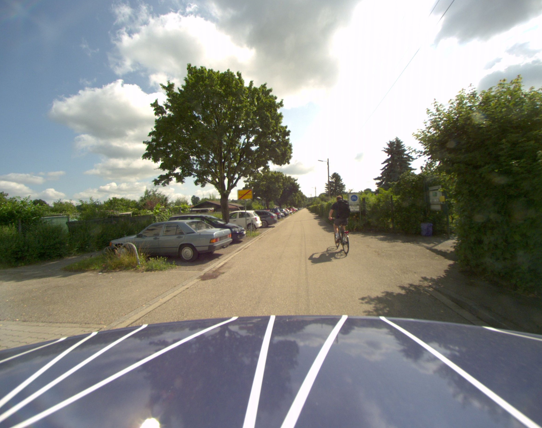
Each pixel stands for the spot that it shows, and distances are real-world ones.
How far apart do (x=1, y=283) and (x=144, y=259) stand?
356 centimetres

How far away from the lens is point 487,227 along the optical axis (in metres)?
3.68

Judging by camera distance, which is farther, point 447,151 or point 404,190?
point 404,190

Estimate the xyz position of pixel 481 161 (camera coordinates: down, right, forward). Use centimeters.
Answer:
(-88, 350, 350)

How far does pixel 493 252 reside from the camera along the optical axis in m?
3.56

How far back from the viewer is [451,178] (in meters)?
3.85

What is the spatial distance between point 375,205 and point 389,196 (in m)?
0.84

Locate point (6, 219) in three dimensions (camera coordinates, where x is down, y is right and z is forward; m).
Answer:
(0.21, -9.42, 7.69)

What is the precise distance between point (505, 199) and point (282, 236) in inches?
396

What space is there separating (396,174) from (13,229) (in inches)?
1659

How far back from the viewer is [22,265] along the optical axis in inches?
297

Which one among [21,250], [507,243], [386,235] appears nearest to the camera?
[507,243]

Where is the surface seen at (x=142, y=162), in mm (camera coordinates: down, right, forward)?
(-2754, -6822, 11315)

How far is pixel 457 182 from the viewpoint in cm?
382

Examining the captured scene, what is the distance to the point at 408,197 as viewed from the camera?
943 centimetres

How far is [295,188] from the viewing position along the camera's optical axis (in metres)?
41.2

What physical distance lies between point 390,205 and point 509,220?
7309 mm

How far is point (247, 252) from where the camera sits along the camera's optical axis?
351 inches

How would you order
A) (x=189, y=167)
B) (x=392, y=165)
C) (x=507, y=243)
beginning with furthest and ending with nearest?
(x=392, y=165)
(x=189, y=167)
(x=507, y=243)

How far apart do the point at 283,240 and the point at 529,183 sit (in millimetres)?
9172

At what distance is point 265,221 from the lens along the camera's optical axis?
1737 cm

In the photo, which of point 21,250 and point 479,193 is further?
point 21,250

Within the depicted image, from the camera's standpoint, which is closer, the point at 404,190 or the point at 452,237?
the point at 452,237
